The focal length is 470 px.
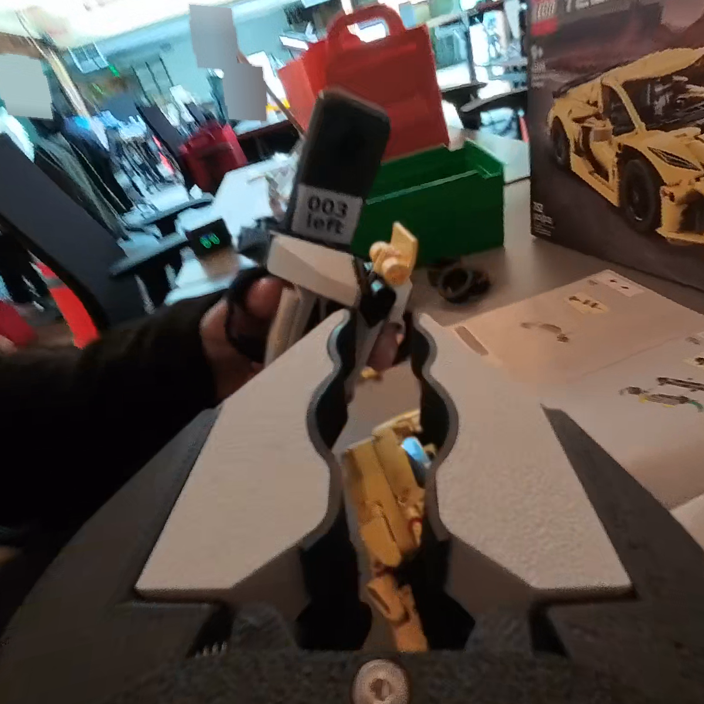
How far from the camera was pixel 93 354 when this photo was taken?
1.076 ft

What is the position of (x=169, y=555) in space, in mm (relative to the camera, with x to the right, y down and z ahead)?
(-26, 29, 69)

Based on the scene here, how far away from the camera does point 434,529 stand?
0.229ft

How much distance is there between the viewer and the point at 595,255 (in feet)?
1.655

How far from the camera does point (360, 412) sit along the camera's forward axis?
0.399 meters

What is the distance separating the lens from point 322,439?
9.6 cm

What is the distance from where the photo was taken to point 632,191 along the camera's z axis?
430mm

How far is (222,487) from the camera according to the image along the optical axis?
79 millimetres

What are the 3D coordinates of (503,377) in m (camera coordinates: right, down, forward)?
(0.034, 0.006, 0.102)

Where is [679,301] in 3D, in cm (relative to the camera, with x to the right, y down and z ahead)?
(29.0, -4.4, 39.6)

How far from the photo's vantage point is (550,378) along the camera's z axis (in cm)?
35.7

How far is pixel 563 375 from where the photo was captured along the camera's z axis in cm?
35.4
